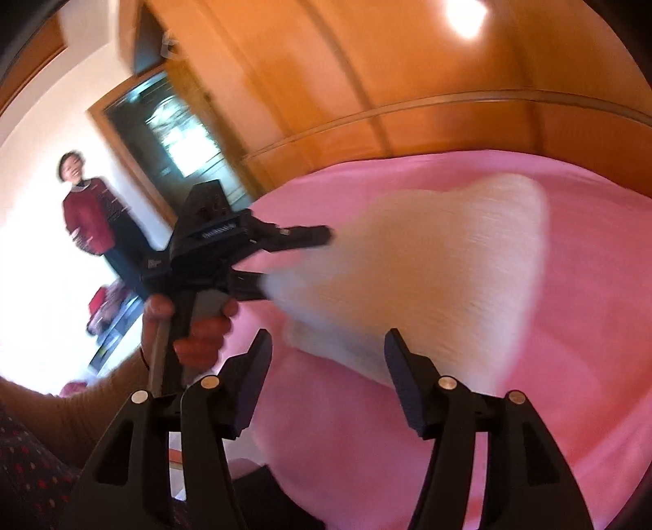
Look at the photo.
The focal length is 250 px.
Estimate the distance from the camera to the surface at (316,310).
Its depth is about 0.194 m.

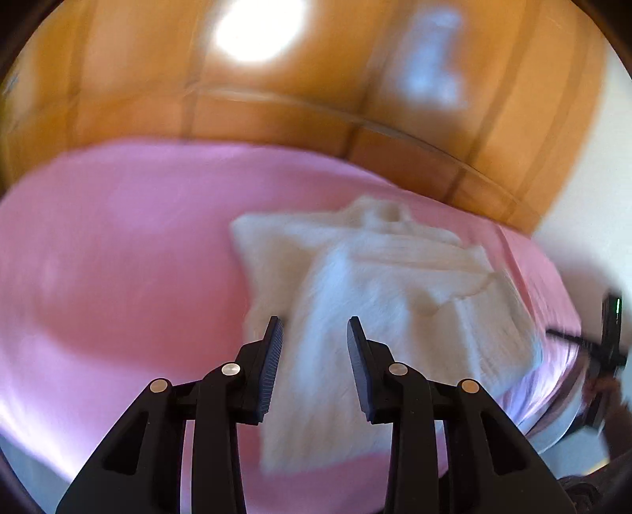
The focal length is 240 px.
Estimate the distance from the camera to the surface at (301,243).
Its depth is about 0.287 m.

